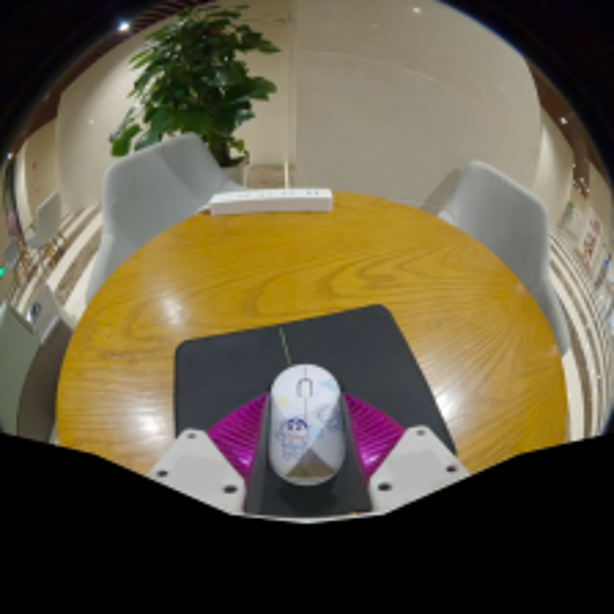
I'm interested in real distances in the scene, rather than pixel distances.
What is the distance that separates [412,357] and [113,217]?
1.057 meters

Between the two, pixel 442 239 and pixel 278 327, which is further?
pixel 442 239

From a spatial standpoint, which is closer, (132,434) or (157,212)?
(132,434)

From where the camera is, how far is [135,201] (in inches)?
27.72

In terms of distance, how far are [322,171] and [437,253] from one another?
0.634 metres

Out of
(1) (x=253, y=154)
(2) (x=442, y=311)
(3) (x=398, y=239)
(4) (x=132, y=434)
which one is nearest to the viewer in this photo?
(4) (x=132, y=434)

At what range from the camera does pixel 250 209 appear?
424 mm

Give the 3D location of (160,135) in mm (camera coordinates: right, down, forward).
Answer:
(-687, -797, 724)

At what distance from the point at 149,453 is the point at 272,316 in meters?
0.205

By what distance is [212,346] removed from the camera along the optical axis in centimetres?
23.6

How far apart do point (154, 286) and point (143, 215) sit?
0.714 meters

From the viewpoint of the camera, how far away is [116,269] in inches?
12.86

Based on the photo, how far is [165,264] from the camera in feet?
1.083

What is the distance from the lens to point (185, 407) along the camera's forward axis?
190mm

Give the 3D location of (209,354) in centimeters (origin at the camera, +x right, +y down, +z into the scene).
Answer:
(-10.0, 5.0, 22.9)

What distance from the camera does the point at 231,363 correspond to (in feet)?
0.738

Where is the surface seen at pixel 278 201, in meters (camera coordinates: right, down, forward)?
(-0.054, -0.195, 0.415)

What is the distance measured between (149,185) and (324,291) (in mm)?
925

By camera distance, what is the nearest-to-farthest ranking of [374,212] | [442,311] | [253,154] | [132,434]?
1. [132,434]
2. [442,311]
3. [374,212]
4. [253,154]

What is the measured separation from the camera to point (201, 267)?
1.062 ft

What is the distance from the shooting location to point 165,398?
197mm

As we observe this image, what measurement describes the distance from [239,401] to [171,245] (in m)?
0.312

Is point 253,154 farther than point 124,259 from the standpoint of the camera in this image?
Yes
